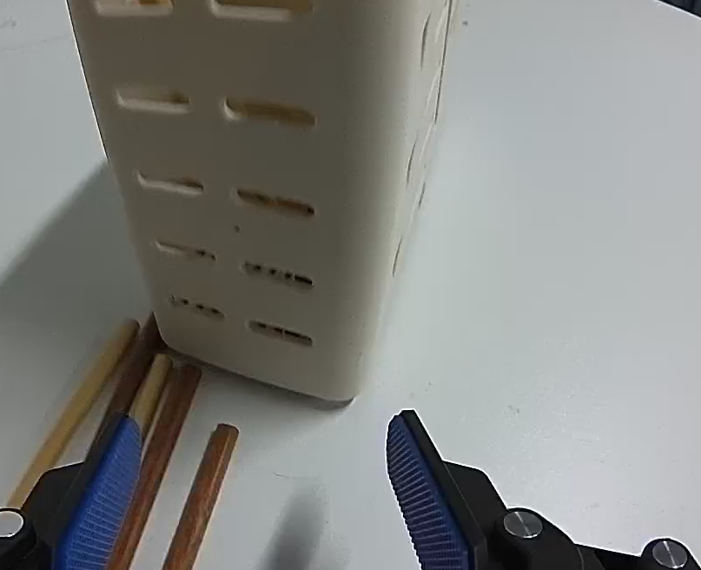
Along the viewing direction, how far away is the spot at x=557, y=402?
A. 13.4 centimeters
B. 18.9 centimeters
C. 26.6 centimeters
B
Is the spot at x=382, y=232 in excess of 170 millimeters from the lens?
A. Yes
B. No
B
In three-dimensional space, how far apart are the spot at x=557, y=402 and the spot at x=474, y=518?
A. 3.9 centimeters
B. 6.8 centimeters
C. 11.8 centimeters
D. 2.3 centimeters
C
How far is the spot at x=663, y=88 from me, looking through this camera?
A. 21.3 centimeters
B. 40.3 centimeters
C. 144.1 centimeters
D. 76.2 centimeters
B
